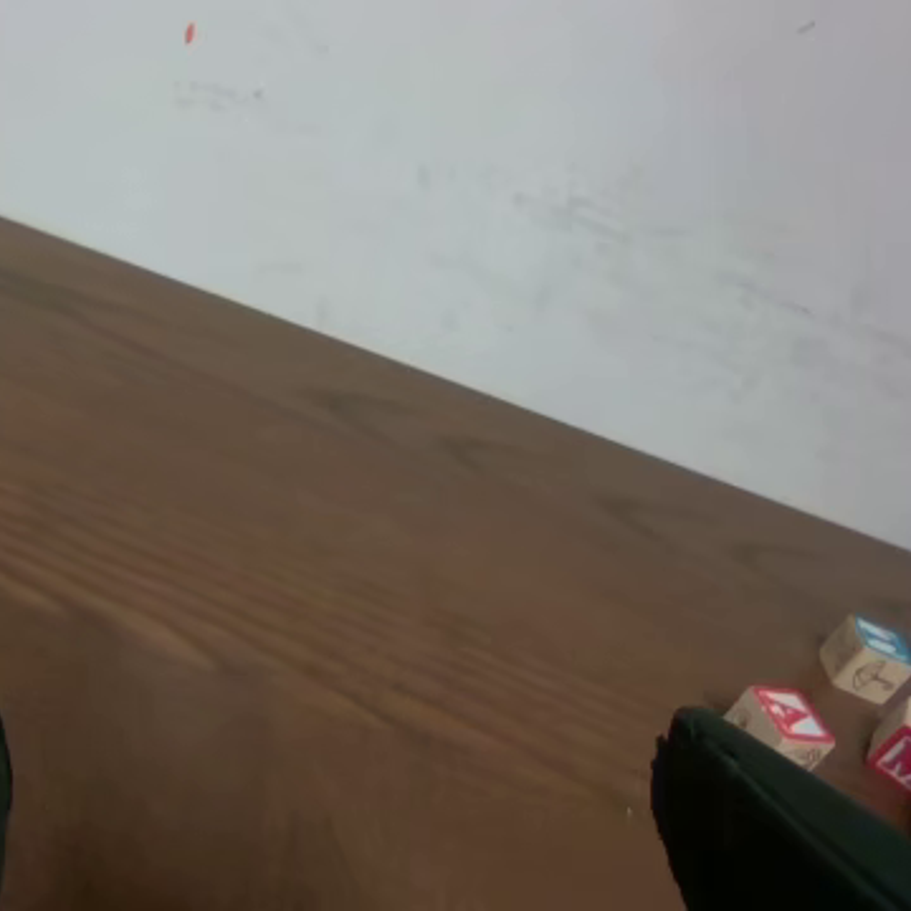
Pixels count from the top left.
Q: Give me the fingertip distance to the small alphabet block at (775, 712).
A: Estimated at 0.33 metres.
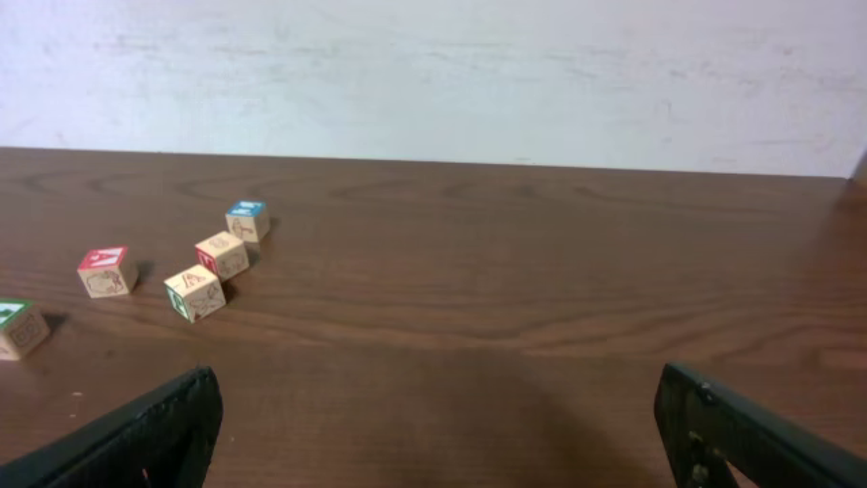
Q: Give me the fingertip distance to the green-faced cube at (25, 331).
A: Estimated at 0.36 metres.
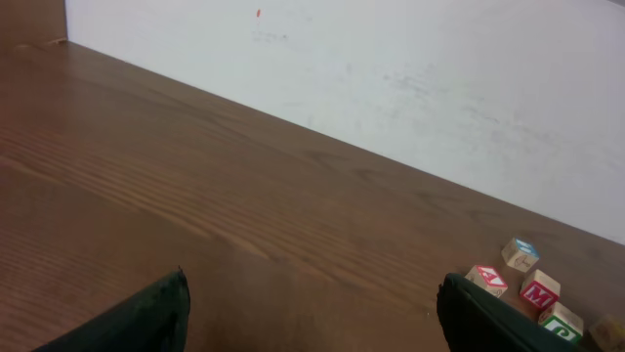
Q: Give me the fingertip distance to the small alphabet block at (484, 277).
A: Estimated at 0.33 metres.
